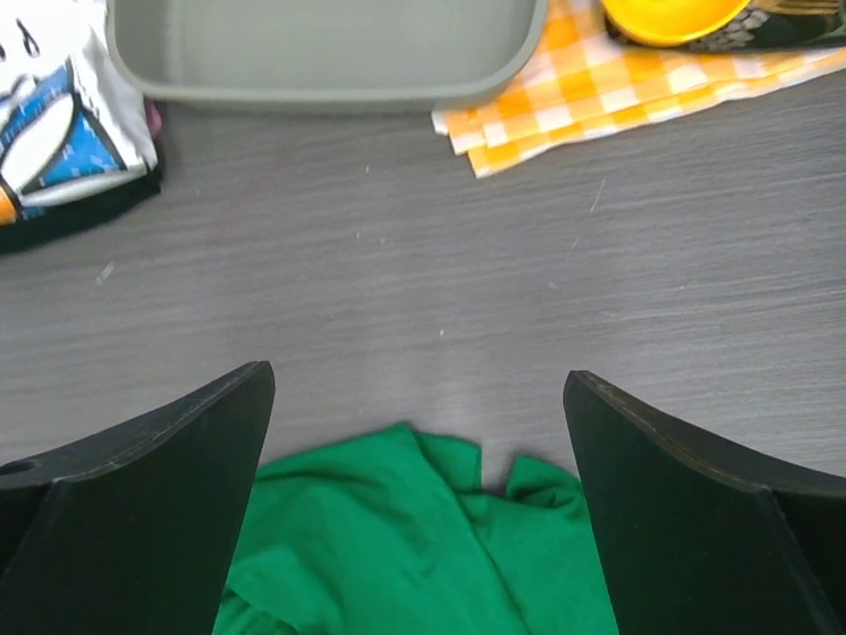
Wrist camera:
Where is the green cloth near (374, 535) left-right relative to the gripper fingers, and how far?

left by 3.6 centimetres

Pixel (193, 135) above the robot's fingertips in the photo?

yes

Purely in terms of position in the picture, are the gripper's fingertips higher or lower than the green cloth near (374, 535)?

higher

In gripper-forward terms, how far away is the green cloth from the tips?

4.4 centimetres

